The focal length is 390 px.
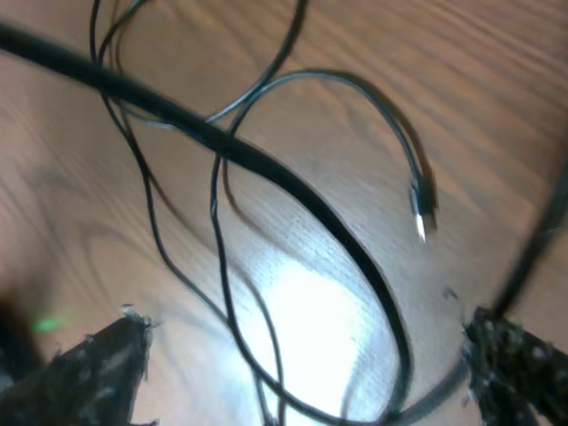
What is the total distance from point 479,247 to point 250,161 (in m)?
0.167

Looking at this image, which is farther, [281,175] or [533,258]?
[281,175]

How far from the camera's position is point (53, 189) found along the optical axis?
0.394 metres

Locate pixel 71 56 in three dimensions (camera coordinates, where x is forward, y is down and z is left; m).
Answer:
(0.364, -0.148, 0.200)

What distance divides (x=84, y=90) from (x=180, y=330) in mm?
242

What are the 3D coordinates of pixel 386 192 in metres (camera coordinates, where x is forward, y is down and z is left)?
(0.246, -0.013, -0.066)

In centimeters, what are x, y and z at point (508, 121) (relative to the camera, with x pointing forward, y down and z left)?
(21.4, -5.2, -12.8)

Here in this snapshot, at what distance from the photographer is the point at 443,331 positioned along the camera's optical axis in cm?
23.5

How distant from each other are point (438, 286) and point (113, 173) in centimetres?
29.1

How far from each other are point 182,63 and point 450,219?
23.7 cm

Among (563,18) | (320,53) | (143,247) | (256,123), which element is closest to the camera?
(563,18)

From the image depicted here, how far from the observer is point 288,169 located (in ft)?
0.907

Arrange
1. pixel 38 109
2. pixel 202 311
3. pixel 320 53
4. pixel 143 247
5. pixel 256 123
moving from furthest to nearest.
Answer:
pixel 38 109
pixel 143 247
pixel 202 311
pixel 256 123
pixel 320 53

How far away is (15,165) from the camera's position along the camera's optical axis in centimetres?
42.1

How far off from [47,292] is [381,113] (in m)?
0.382

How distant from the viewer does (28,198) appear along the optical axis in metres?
0.413

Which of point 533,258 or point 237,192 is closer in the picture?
point 533,258

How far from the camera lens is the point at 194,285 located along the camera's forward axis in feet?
1.050

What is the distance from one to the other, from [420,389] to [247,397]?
0.440 ft

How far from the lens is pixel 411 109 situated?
237 millimetres

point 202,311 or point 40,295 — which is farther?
point 40,295

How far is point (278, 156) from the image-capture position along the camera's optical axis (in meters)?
0.279

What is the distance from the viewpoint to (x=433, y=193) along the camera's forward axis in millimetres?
234
